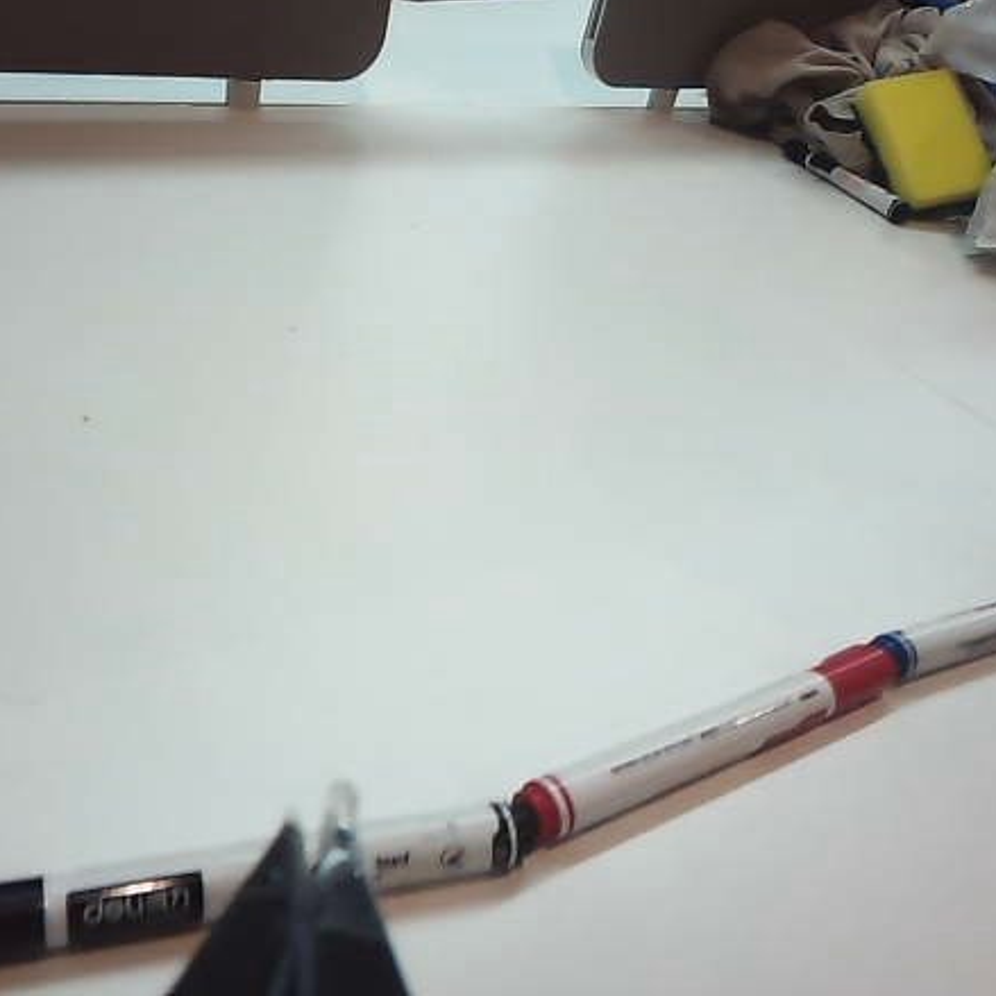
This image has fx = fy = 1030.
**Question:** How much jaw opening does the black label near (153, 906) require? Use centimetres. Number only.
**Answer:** 1.2

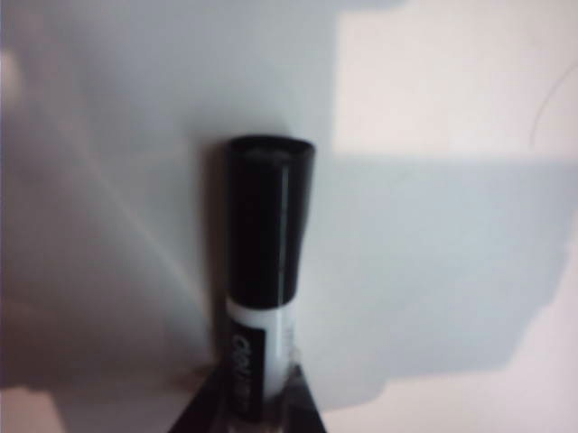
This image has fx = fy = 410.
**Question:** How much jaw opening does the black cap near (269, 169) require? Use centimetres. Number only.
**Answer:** 1.4

